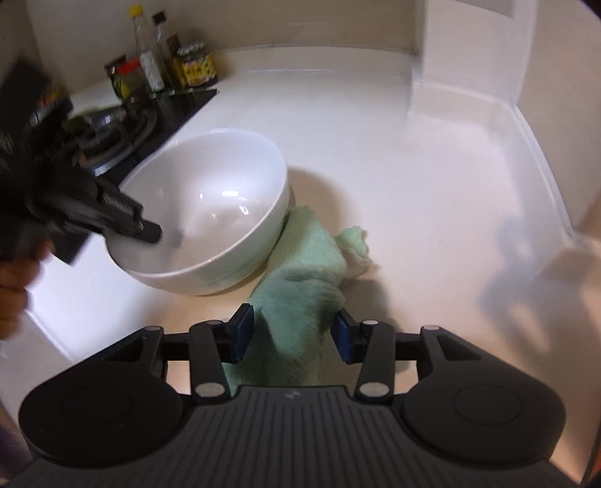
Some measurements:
From the surface at 504,164 to the surface at 82,163 it is 63 cm.
From the surface at 449,208 to the surface at 434,288 it is 9 cm.
From the surface at 391,282 to the surface at 504,302 it is 10 cm.
Looking through the camera, the surface at 449,208 is about 23 cm away.
From the viewpoint of this photo, the surface at 391,282 is 20 cm away.
